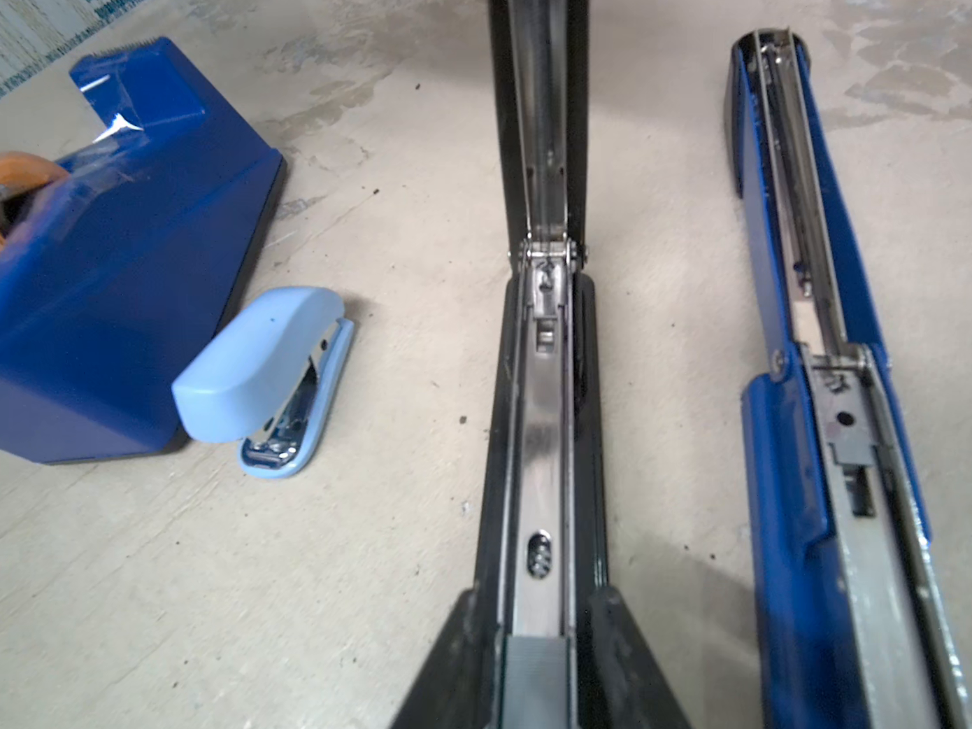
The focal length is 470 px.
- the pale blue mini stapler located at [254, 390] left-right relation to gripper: Left
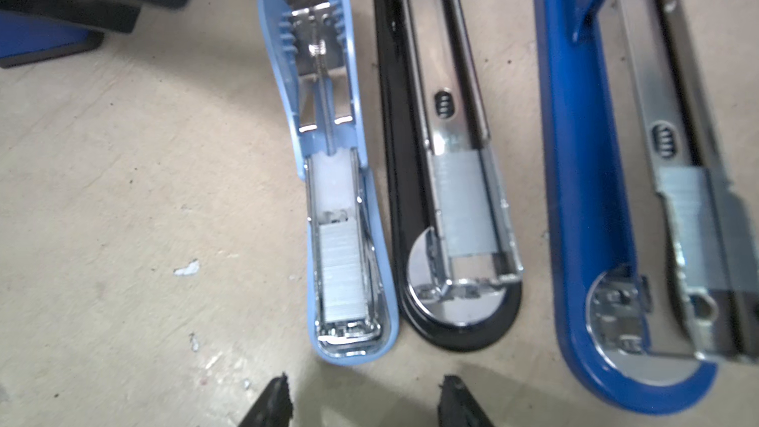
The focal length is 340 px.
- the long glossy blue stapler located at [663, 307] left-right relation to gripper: Right
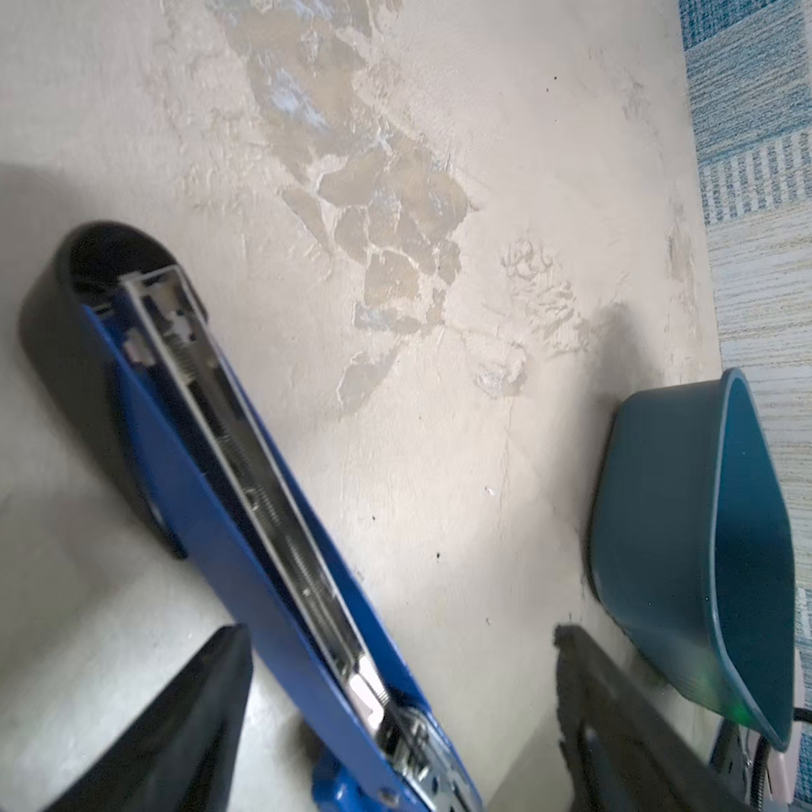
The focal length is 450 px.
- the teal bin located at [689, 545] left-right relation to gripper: Right
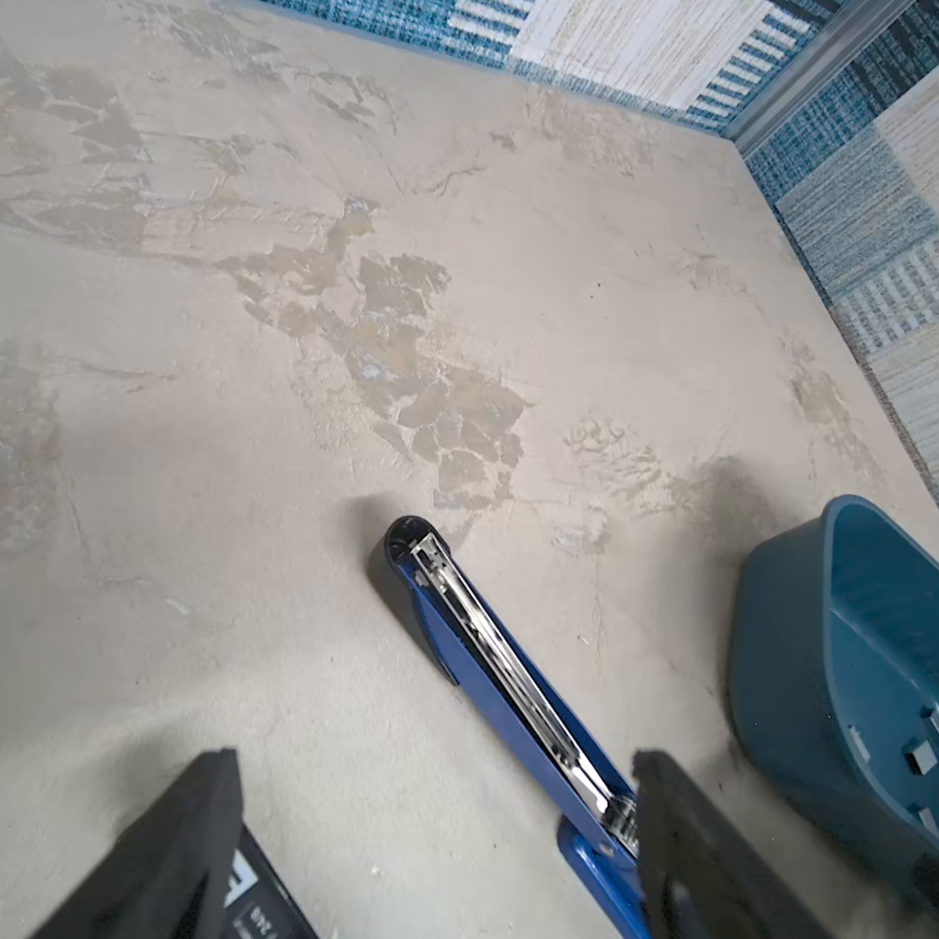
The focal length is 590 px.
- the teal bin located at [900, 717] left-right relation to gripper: Right
